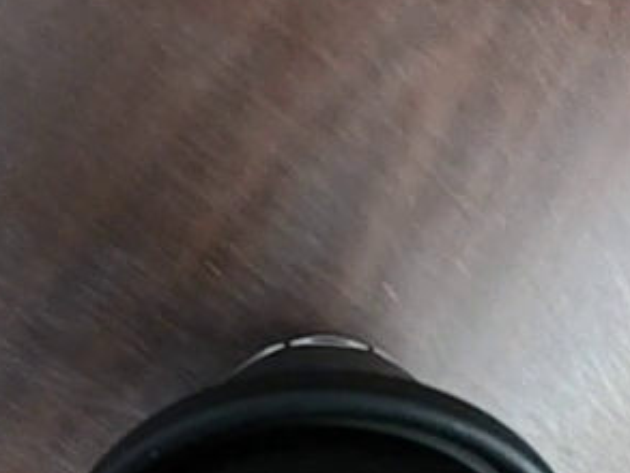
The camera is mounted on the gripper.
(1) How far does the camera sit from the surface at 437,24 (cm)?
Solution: 21.3 centimeters
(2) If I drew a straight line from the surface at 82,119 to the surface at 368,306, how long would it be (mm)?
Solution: 104 millimeters
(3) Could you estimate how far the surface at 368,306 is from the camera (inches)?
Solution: 8.5 inches
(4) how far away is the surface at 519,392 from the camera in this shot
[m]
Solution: 0.216 meters
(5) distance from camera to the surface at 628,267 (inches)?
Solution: 8.5 inches
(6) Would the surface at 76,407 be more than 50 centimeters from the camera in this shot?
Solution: no
